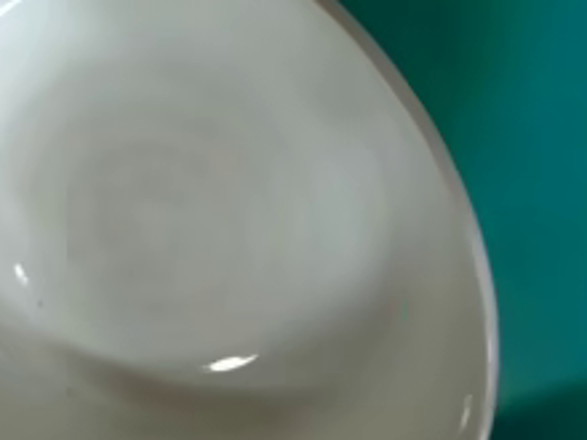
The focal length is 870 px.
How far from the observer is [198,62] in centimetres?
14.5

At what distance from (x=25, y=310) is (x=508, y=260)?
0.089 meters

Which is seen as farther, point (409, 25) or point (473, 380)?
point (409, 25)

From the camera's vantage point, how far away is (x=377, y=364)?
145mm

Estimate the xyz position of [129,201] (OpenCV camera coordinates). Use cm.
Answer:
(-2.8, -0.3, 15.6)

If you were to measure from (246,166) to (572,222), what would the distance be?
56mm

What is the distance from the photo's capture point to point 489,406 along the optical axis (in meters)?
0.104

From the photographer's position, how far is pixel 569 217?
14.5 cm

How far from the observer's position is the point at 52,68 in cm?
15.0

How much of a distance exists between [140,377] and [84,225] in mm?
30

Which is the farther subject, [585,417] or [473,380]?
[585,417]

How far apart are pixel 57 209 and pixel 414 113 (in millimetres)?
84

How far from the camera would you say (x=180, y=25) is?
0.142m

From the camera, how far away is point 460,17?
0.451ft

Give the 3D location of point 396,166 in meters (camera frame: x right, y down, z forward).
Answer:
(0.017, -0.008, 0.138)

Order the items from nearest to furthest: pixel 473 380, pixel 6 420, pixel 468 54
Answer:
1. pixel 473 380
2. pixel 468 54
3. pixel 6 420

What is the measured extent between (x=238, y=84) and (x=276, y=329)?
1.74 inches

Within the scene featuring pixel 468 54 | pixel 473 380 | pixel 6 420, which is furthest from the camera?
pixel 6 420

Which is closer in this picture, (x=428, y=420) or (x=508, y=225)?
(x=428, y=420)

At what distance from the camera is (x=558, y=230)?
14.6 cm

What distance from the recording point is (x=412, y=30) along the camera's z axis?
140mm

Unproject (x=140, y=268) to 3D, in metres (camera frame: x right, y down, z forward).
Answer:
(-0.027, 0.009, 0.160)

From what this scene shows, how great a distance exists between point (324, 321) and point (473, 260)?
0.060 meters
